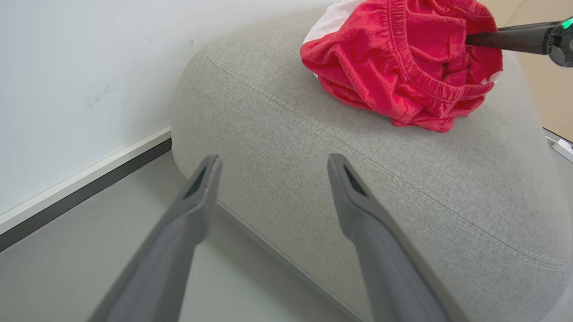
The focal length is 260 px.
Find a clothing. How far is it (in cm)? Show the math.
Location: (390, 59)
Opposite edges: (329, 6), (486, 92)
Size in the image = sqrt((486 - 329)^2 + (92 - 6)^2) = 179 px
Actual size: about 19.7 cm
Distance = focal length * actual size / size in the image = 260 * 19.7 / 179 = 28.6 cm
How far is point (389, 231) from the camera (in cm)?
7.2
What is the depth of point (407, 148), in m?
0.29
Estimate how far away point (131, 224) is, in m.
0.50
